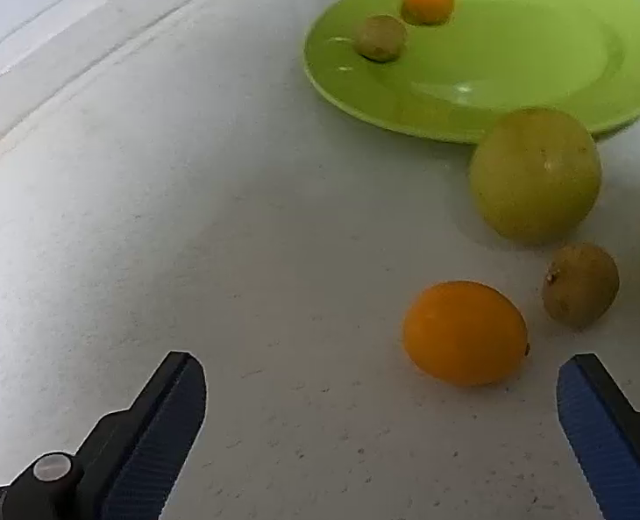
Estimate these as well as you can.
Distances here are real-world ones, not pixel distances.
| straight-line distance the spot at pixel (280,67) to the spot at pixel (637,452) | 0.31 metres |
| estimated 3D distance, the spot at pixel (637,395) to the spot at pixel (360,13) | 0.28 metres |
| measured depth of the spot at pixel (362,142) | 0.26 metres |
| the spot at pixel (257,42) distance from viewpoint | 0.37 metres |
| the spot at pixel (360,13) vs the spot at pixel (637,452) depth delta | 0.26 metres |
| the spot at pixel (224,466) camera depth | 0.17 metres |
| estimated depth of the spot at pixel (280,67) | 0.33 metres |
